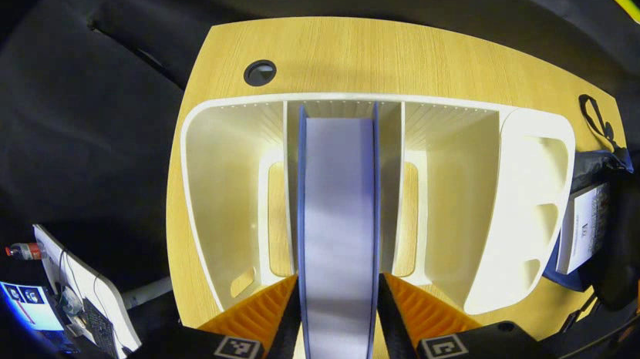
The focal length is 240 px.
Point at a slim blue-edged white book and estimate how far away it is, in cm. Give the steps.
Location: (339, 244)
Opposite edges: (296, 244), (378, 244)
Span in pixels = 378 - 296 = 82 px
Actual span ~ 4.5 cm
Depth = focal length * actual span / span in pixels = 240 * 4.5 / 82 = 13.2 cm
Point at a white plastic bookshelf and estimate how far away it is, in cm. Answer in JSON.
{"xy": [530, 206], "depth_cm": 17.8}
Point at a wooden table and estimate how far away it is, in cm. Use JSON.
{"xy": [353, 52], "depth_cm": 35.3}
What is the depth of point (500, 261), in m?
0.180
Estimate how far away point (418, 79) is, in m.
0.353
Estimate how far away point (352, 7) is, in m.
0.326
